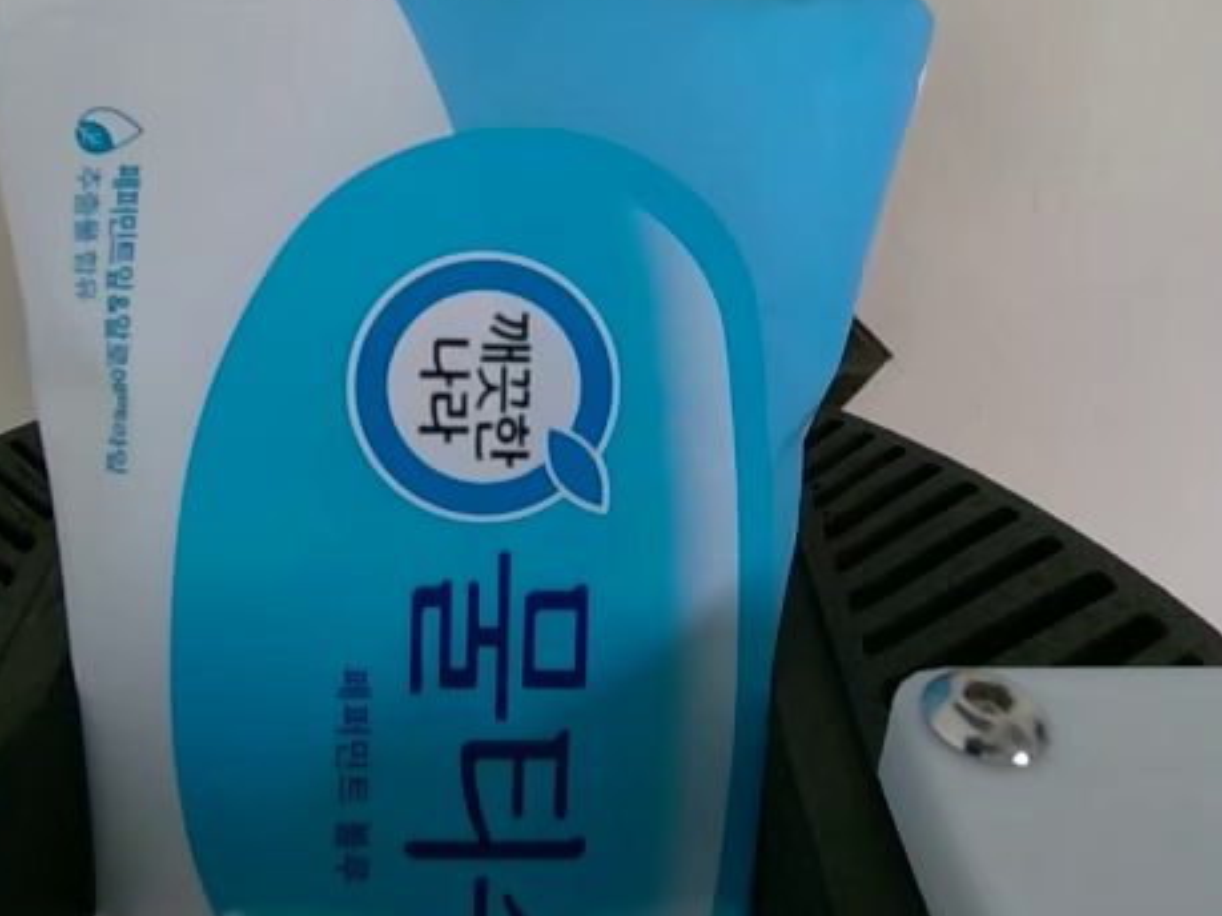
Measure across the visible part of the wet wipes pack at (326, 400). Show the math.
Actual size: about 6.1 cm
Opposite edges: (38, 396), (813, 408)
Size in pixels = sqrt((813 - 38)^2 + (408 - 396)^2) = 775 px
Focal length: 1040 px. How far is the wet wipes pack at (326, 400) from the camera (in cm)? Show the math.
Depth = focal length * actual size / size in pixels = 1040 * 6.1 / 775 = 8.2 cm
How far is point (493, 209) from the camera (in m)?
0.080
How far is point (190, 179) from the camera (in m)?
0.079
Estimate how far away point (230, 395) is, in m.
0.080
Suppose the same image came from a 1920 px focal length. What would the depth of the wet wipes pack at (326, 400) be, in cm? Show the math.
Depth = focal length * actual size / size in pixels = 1920 * 6.1 / 775 = 15.1 cm
